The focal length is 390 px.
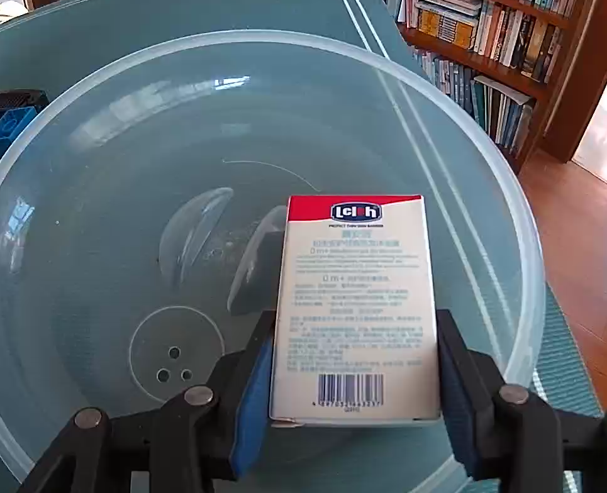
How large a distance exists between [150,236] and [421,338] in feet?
0.39

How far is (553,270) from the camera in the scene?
952mm

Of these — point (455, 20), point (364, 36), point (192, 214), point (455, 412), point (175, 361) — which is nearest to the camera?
point (455, 412)

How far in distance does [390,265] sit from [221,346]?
66 mm

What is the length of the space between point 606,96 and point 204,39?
8.132 feet

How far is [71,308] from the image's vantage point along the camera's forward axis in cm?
14.2

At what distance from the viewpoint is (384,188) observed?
0.16 meters

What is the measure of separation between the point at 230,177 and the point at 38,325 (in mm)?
108

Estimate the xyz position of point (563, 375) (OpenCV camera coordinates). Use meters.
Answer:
(0.102, 0.054, 0.123)

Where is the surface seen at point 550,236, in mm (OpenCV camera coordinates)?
(759, -21, 1020)

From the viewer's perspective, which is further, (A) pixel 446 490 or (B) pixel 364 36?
(B) pixel 364 36

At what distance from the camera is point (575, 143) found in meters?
1.13

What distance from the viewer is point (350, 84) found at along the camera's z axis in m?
0.17

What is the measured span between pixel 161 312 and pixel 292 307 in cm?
6.1

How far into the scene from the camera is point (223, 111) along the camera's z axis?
0.585ft

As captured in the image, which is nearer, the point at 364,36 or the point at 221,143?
the point at 221,143

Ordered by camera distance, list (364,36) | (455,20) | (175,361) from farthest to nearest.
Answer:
(455,20) > (364,36) > (175,361)

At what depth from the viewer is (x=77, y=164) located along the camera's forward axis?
0.16m

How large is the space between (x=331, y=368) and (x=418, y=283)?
0.114ft

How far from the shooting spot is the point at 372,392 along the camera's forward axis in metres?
0.09

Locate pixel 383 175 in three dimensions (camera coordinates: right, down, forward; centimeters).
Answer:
(3.5, -3.1, 16.4)

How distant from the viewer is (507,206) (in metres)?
0.12

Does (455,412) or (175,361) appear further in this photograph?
(175,361)
